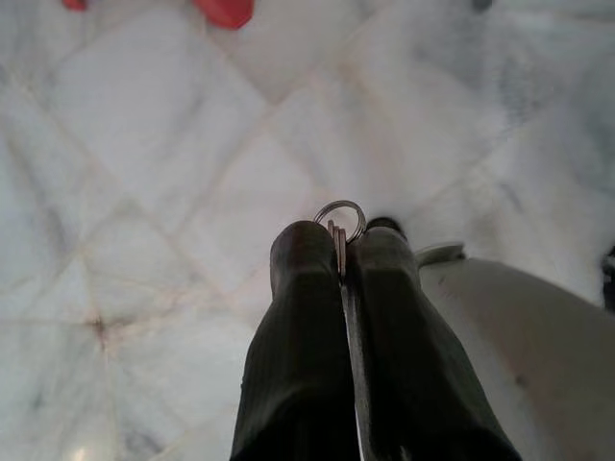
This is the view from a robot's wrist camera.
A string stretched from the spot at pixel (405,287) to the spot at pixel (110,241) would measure 71 cm.
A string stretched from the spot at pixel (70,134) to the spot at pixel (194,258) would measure 32 cm.
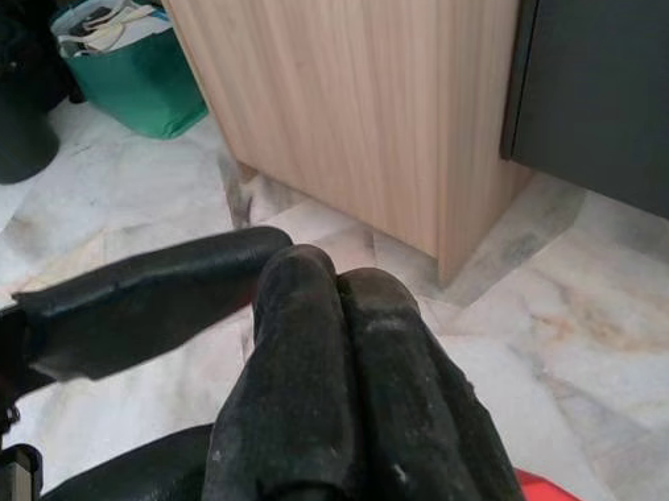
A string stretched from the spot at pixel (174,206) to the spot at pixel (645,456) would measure 109 cm.
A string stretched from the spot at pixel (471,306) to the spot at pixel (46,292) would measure 95 cm.
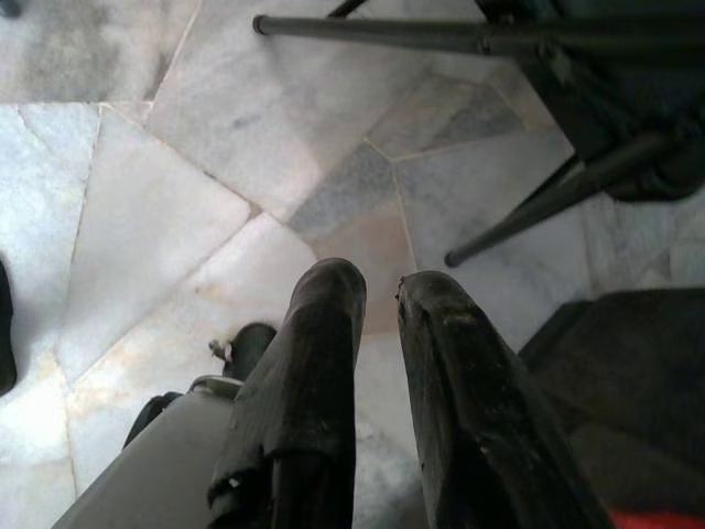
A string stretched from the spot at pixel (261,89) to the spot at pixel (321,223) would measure 21 cm.
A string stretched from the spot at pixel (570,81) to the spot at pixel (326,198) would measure 43 cm.
